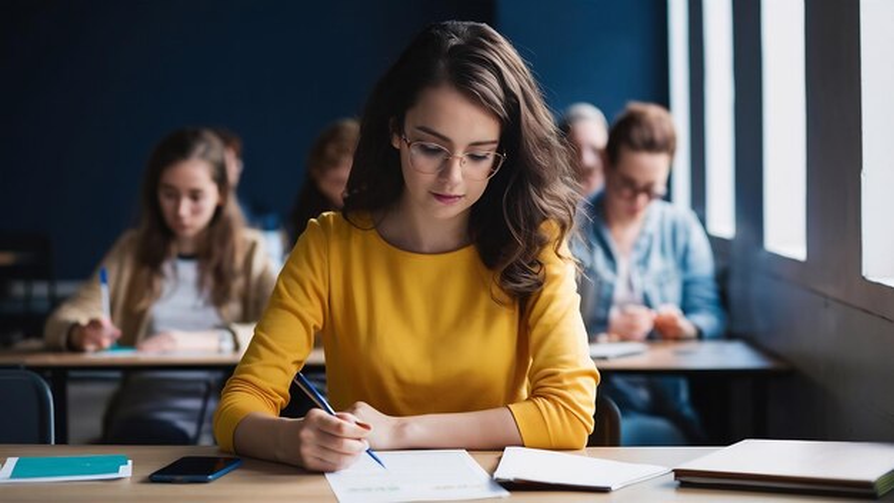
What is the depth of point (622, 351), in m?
3.619
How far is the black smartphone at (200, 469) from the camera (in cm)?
187.5
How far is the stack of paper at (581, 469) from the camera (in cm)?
185.5
